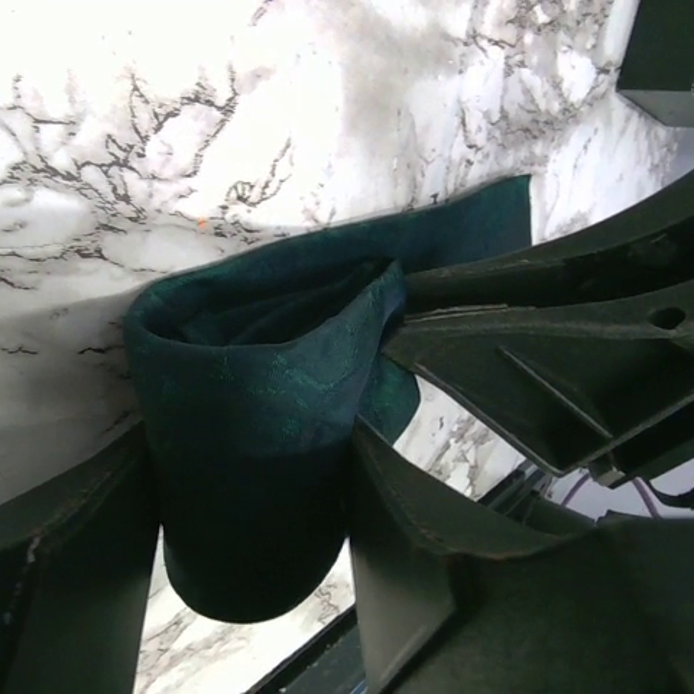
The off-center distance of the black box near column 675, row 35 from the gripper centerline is 26 centimeters right.
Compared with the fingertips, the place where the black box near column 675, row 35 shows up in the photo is higher.
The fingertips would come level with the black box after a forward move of 30 centimeters.
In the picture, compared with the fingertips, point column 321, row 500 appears lower.
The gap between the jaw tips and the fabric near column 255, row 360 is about 5 centimeters.
